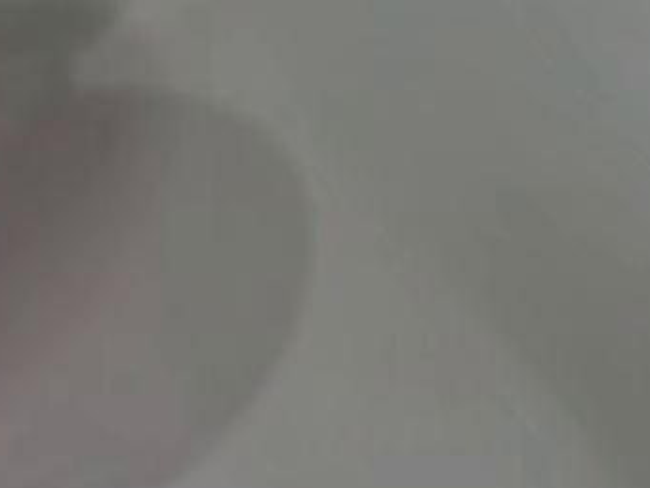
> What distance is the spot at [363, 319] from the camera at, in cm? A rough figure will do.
28cm from the camera.
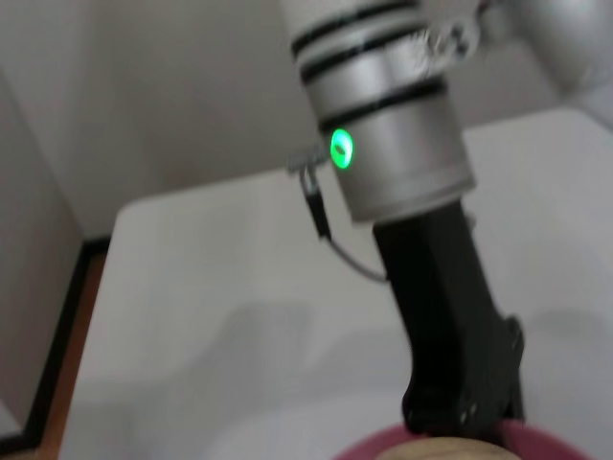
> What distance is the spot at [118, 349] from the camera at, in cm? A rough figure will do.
52cm from the camera.
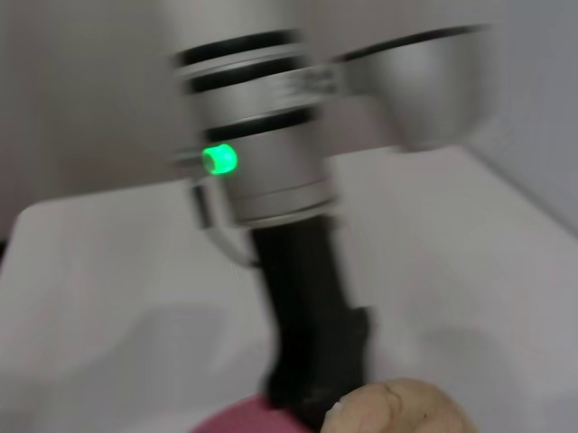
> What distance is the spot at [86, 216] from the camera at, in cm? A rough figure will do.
66cm from the camera.
